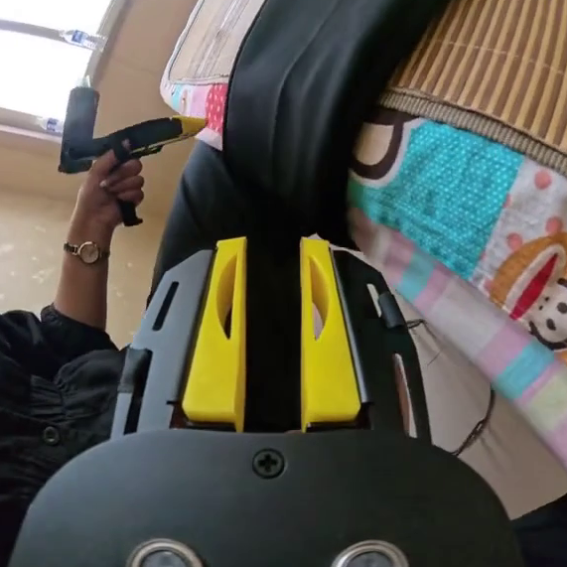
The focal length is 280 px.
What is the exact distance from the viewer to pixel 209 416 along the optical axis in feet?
0.203

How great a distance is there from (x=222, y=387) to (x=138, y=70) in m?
1.847

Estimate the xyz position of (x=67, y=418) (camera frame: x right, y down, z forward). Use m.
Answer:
(-0.219, 0.148, 0.216)

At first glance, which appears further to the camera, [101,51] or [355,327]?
[101,51]

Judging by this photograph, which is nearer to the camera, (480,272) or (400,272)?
(480,272)

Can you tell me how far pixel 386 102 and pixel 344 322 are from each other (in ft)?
0.549

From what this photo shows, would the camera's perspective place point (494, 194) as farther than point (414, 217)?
No

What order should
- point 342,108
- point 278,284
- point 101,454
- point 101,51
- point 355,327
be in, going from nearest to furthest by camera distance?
point 101,454 → point 355,327 → point 342,108 → point 278,284 → point 101,51

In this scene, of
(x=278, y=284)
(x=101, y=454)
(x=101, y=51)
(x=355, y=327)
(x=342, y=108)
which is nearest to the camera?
(x=101, y=454)

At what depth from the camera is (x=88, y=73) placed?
106.1cm

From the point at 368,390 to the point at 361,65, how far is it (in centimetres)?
20.3

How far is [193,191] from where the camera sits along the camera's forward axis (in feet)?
1.364

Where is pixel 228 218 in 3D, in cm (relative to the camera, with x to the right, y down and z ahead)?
(-8.1, -9.6, 39.8)

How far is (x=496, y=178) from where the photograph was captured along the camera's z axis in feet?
0.386

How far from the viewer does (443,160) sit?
14.0 cm

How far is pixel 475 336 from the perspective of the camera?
0.171 metres

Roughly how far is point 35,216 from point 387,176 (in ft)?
5.798

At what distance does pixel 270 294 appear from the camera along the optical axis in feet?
1.280

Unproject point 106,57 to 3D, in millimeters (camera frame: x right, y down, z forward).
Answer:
(-1011, -1268, 1027)

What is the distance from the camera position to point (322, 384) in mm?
69

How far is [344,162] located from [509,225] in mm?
132

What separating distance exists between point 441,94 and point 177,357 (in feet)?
0.644

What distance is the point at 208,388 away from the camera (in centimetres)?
6.6
